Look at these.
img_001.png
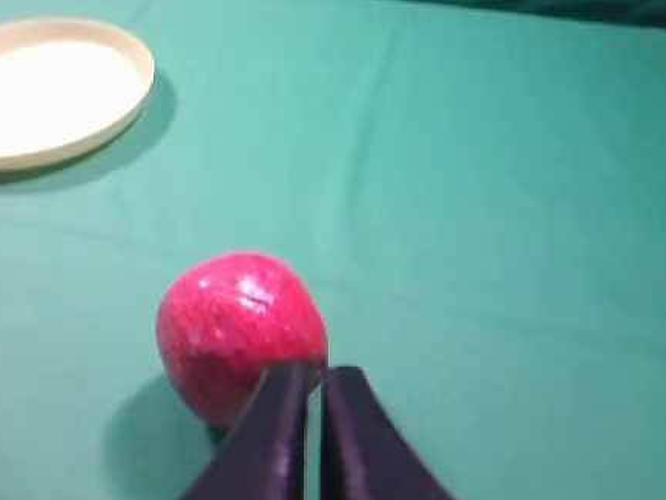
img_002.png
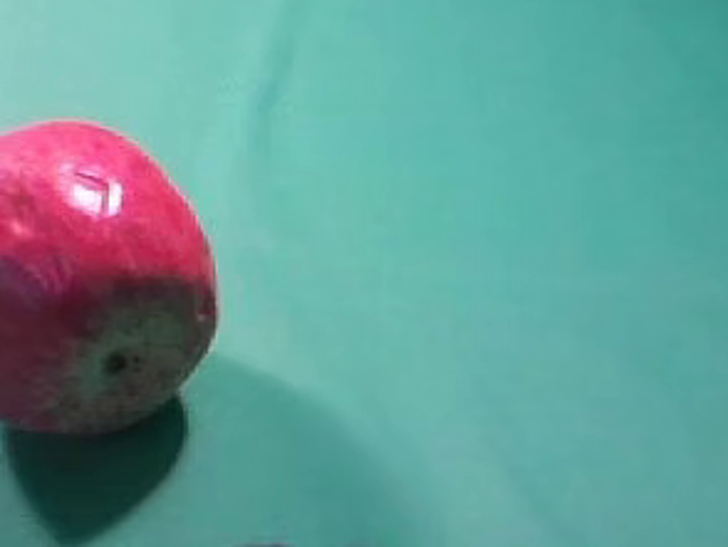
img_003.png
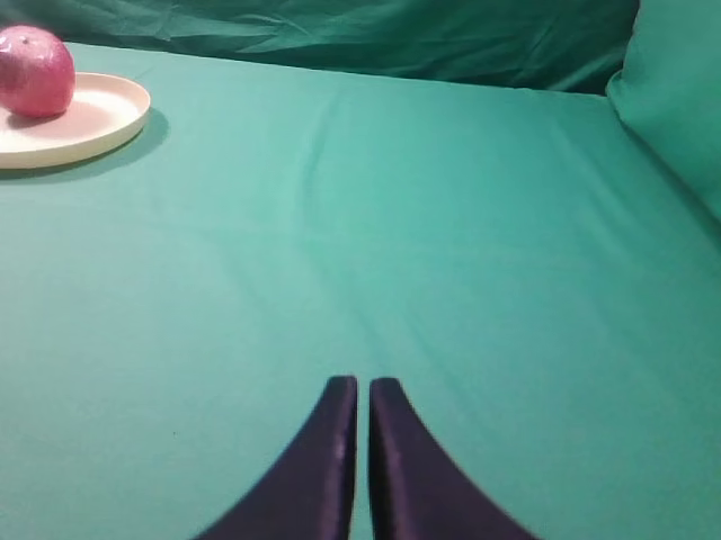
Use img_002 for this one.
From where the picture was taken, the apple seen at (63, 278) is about 28.2 centimetres away.
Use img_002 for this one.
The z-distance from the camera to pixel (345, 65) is 51.4 centimetres.
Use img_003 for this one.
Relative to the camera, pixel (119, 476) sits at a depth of 25.1 centimetres.
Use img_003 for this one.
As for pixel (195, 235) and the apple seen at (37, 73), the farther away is the apple seen at (37, 73).
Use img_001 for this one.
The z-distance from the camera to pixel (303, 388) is 11.1 centimetres.
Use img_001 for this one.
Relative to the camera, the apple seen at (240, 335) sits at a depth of 31.9 centimetres.
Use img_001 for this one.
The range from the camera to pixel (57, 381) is 38.8 centimetres.
